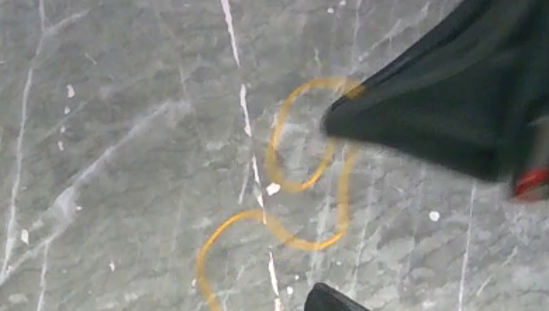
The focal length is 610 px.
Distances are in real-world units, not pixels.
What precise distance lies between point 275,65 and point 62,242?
16.6cm

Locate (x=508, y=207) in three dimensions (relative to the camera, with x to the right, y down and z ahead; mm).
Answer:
(153, 36, 435)

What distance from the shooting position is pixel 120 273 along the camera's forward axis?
316 millimetres

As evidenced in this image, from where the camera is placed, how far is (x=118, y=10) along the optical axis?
0.344 m

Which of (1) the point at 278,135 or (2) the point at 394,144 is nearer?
(2) the point at 394,144

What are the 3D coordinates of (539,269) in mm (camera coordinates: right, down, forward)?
(174, 77, 437)

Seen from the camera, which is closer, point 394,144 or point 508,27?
point 508,27

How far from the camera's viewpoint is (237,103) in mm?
365

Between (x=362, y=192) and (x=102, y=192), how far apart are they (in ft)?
0.530

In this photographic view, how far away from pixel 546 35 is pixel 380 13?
0.686 feet

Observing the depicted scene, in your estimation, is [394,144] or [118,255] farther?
[118,255]

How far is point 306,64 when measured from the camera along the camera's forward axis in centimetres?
38.9

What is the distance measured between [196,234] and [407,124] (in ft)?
0.427

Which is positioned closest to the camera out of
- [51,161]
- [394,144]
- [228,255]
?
[394,144]

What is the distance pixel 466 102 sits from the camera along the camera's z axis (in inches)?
10.09

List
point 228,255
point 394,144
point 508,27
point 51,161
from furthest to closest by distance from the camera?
point 228,255 > point 51,161 > point 394,144 > point 508,27

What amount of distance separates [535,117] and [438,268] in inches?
7.35

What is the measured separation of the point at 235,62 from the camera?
0.369 metres

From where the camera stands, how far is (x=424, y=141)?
279mm

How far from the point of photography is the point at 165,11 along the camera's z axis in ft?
1.168

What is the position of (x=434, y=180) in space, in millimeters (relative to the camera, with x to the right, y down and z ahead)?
(100, 17, 414)

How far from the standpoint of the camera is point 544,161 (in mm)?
251

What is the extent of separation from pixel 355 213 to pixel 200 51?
0.444 ft
